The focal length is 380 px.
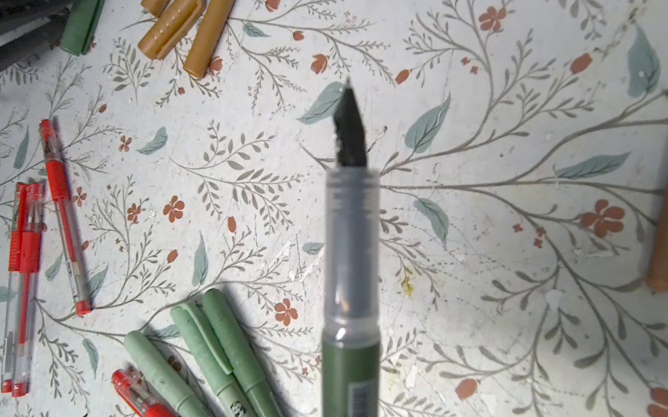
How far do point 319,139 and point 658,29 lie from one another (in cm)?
16.7

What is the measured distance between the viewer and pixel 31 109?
1.115 feet

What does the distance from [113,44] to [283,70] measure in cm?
15.7

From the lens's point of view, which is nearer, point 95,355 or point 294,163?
point 294,163

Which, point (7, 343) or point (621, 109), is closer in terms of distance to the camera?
point (621, 109)

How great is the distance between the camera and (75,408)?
0.269 m

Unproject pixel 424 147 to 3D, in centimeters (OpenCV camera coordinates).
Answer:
(4.8, -2.9, 20.0)

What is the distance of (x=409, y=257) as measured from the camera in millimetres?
193

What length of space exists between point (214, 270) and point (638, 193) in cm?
22.4

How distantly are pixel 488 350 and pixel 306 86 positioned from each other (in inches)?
6.65

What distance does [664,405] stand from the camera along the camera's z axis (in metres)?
0.142

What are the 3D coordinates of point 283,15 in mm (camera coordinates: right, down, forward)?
(-31, -112, 250)

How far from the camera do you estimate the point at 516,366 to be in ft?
0.544

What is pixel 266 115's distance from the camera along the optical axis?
24.4cm

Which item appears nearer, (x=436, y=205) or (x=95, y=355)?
(x=436, y=205)

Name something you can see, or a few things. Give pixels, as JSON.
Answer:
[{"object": "uncapped slim green pen", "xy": [349, 263]}]

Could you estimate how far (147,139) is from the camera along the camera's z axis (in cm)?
28.1

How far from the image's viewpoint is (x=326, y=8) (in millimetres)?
238
